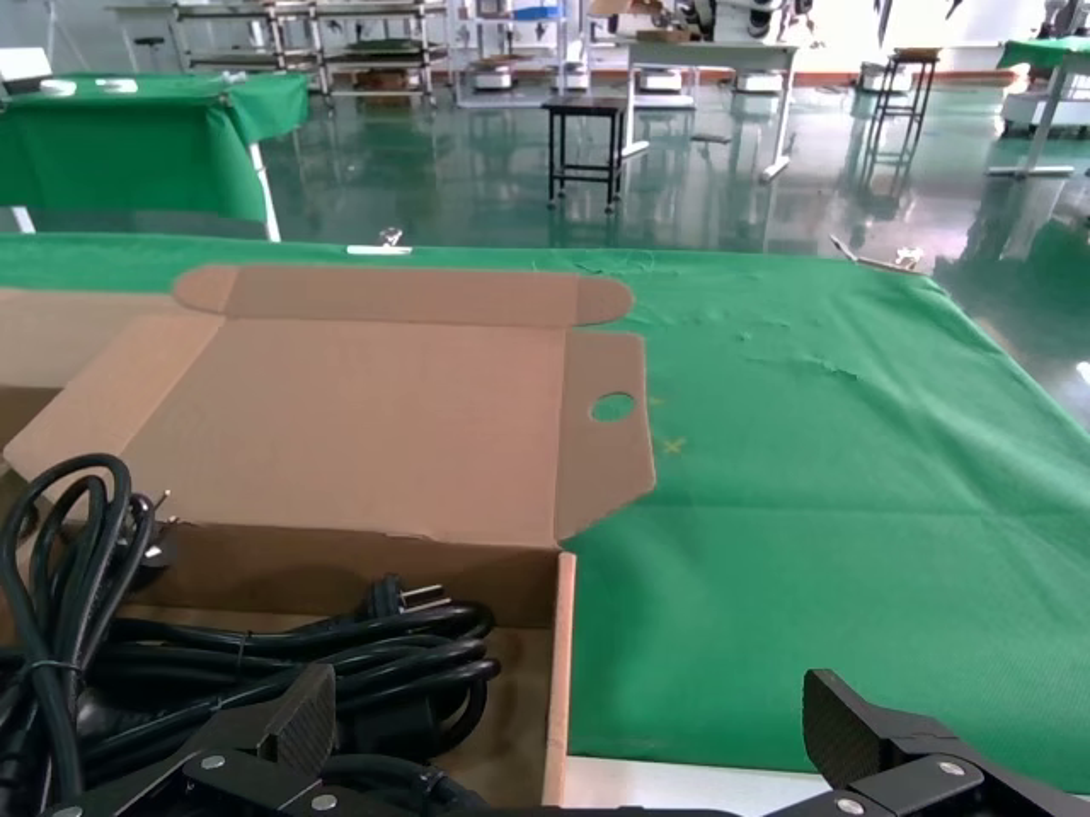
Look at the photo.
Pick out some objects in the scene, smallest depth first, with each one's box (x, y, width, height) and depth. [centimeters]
- black power cable: [0, 454, 499, 363]; 23.3 cm
- open cardboard box: [5, 266, 649, 539]; 34.8 cm
- green cloth table: [0, 235, 1090, 556]; 40.1 cm
- green cloth table: [0, 75, 308, 150]; 174.4 cm
- white table: [622, 41, 177, 141]; 280.1 cm
- black stool: [543, 95, 84, 118]; 288.7 cm
- black stool: [875, 48, 65, 92]; 332.0 cm
- metal shelf rack: [448, 0, 141, 109]; 476.2 cm

